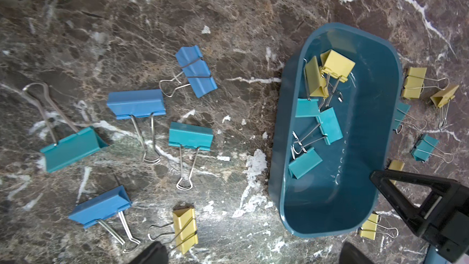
From the teal clip at (83, 143), is the gripper toward the left or right edge of the image?
right
Which way do you shift the gripper sideways to narrow the gap between it and the mustard yellow binder clip at (413, 83)?
right
Given that the teal clip at (83, 143) won't move, must the blue clip at (327, 120) go left or right to reach it?
left
